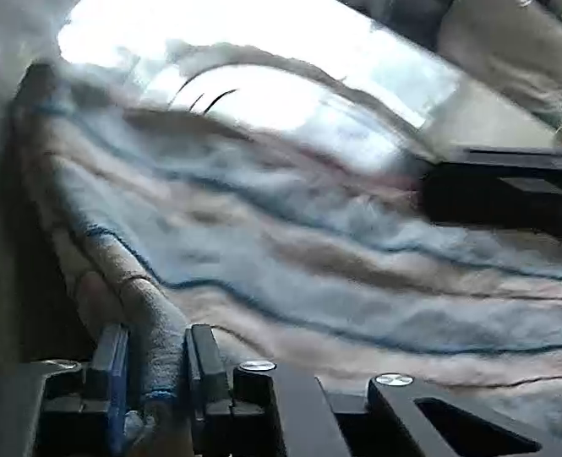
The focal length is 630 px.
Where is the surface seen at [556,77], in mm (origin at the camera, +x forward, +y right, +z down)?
(2170, 1067, -542)

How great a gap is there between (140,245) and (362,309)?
0.377 ft

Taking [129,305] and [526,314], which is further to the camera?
[526,314]

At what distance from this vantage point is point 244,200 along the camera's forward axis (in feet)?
0.94

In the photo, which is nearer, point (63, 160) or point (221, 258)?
point (63, 160)

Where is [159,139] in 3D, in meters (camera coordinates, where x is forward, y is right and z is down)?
(0.277, -0.054, -0.040)

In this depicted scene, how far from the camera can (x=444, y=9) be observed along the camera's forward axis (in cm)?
210.3

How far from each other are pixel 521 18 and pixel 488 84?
312 mm

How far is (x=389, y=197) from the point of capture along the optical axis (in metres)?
0.37

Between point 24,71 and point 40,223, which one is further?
point 24,71

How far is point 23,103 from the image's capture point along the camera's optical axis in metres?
0.24

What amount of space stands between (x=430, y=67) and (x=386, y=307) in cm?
44.0

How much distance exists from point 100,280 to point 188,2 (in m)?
0.32

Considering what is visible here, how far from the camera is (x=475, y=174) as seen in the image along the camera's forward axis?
172 mm

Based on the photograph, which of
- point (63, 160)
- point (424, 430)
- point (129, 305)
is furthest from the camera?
point (63, 160)

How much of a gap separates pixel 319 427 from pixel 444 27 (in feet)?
7.23

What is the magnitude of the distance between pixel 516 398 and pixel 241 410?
0.23 m

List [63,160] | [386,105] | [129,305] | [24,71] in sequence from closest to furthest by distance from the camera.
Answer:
[129,305] → [63,160] → [24,71] → [386,105]

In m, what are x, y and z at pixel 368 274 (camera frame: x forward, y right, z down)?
(0.302, 0.042, 0.022)

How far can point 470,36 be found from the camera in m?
2.06

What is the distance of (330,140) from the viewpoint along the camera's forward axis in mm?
391

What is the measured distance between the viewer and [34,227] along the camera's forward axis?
0.22m

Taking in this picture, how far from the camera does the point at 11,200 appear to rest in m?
0.22
